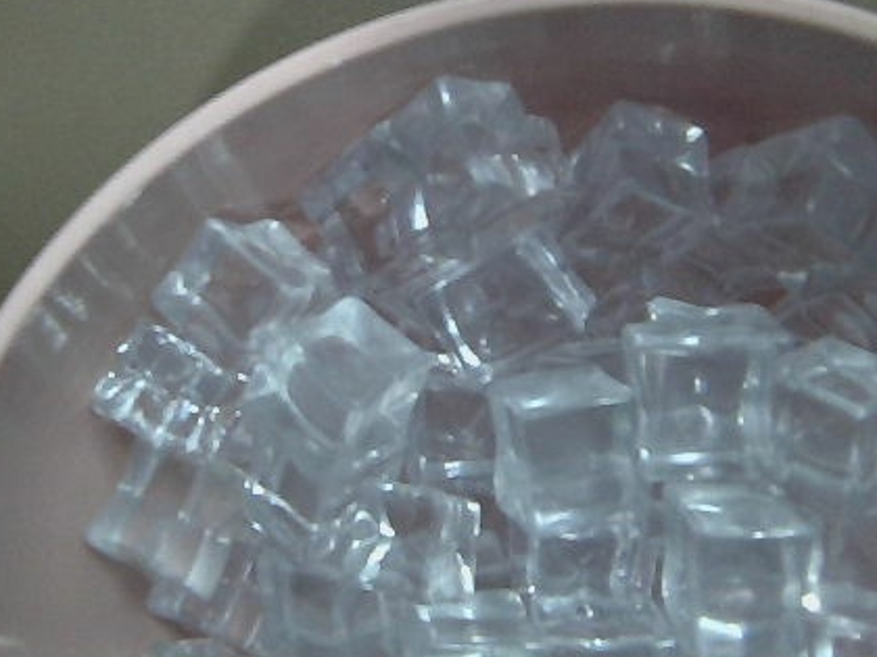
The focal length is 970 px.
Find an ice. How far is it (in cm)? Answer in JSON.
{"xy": [832, 420], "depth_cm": 16.1}
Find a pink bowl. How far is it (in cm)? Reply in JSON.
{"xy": [21, 633], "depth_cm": 16.5}
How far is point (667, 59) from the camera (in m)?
0.15
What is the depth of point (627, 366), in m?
0.17
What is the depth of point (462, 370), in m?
0.17
